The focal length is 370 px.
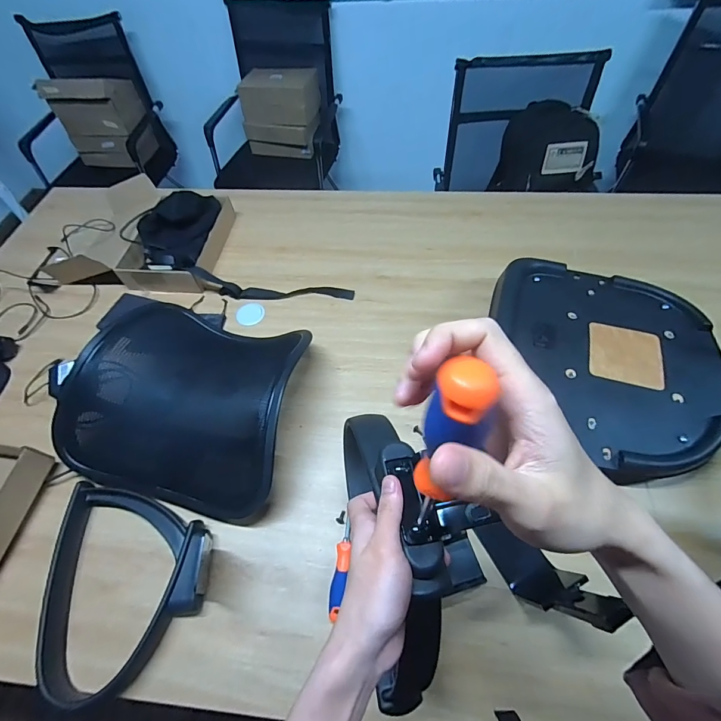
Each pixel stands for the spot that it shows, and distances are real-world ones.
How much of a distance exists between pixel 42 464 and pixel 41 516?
0.093 meters

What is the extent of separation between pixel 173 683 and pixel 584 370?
0.828 meters

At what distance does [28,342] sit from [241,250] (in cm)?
55.4

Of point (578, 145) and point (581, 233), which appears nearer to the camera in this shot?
point (581, 233)

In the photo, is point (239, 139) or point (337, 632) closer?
point (337, 632)

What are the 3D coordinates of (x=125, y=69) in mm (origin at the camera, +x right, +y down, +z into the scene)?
(-1191, -1475, 1877)

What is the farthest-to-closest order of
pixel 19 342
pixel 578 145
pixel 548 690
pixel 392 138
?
pixel 392 138 > pixel 578 145 > pixel 19 342 > pixel 548 690

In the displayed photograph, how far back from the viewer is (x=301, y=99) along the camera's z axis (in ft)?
5.376

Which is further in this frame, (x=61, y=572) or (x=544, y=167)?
(x=544, y=167)

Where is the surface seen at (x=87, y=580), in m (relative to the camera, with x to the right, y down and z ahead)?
(-0.462, 0.372, 0.627)

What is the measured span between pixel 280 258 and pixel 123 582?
79.3 centimetres

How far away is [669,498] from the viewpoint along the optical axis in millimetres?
645

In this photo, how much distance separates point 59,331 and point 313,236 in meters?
0.694

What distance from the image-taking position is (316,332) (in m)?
0.861

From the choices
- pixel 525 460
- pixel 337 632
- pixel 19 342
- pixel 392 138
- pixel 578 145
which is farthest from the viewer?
pixel 392 138

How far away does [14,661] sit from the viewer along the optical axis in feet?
1.947

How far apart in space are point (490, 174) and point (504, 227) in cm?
43.2

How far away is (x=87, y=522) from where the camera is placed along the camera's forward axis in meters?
0.658

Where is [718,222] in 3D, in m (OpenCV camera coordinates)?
(0.993, -0.383, 1.028)

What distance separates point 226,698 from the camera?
523 millimetres

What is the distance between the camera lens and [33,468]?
0.669 m

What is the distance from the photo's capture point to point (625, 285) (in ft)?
2.628

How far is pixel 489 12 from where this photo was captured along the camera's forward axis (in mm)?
1747
